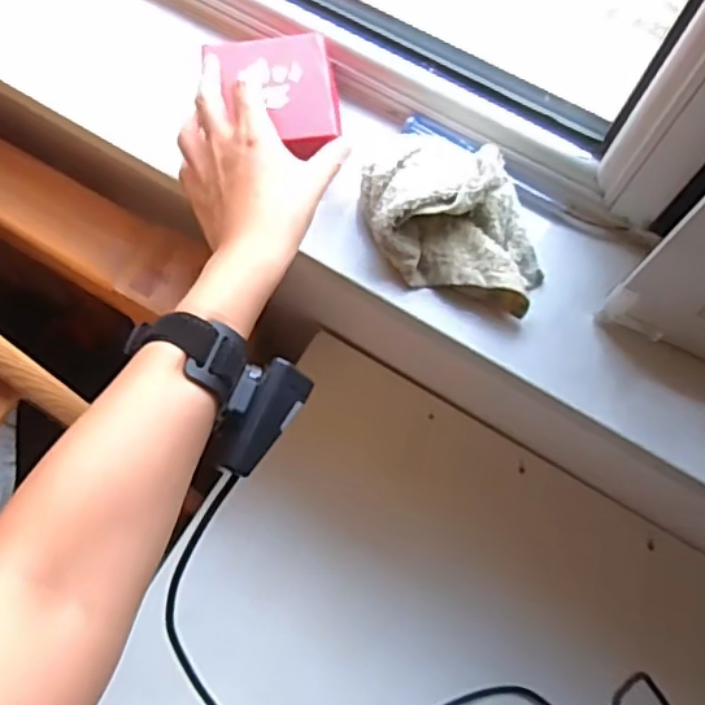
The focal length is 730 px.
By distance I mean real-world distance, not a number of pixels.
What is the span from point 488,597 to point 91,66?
0.668m

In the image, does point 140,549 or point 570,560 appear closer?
point 140,549

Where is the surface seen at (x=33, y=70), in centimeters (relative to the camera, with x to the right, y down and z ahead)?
(-32.6, -28.8, 71.8)

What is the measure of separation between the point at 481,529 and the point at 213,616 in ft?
0.828

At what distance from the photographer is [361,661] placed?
65.1 centimetres

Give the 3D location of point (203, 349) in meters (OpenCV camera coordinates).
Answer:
(-0.077, -0.002, 0.370)

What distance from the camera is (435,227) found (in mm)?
492

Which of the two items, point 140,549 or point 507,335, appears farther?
point 507,335

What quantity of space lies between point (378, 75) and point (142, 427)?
1.069 feet

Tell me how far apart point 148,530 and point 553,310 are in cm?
30.4

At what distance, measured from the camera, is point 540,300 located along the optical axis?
50.1cm

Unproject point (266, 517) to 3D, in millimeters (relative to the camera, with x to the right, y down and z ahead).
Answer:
(-80, 151, 669)

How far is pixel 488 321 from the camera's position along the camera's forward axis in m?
0.495

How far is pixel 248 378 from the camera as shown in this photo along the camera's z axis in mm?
406

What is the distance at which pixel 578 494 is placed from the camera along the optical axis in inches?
26.70

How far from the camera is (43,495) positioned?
1.018ft

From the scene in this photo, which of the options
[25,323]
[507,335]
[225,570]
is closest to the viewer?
[507,335]

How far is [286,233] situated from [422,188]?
0.332 ft

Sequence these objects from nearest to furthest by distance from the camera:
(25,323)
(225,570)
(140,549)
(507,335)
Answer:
1. (140,549)
2. (507,335)
3. (225,570)
4. (25,323)

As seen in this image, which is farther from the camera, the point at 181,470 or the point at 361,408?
the point at 361,408

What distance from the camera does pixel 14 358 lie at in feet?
1.546

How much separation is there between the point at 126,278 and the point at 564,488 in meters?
0.429

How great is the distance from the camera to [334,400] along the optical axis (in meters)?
0.689
